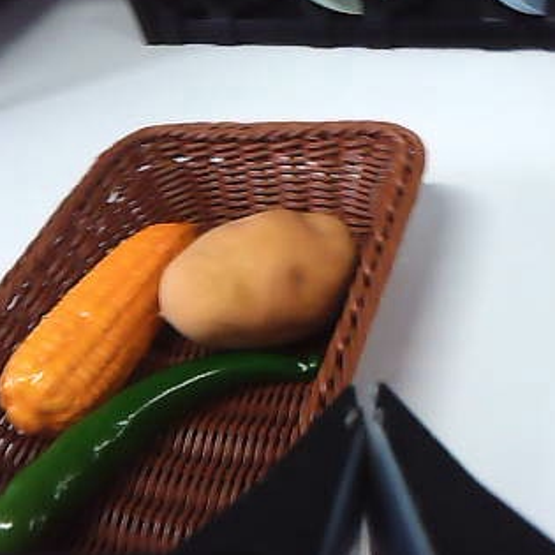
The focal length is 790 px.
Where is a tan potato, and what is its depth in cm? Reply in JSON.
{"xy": [256, 275], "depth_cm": 34.9}
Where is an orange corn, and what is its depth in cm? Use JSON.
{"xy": [90, 323], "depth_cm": 36.7}
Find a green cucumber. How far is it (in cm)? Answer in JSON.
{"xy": [124, 441], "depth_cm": 34.2}
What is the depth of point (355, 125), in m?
0.427
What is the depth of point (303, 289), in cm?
35.4
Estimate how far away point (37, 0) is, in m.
0.823
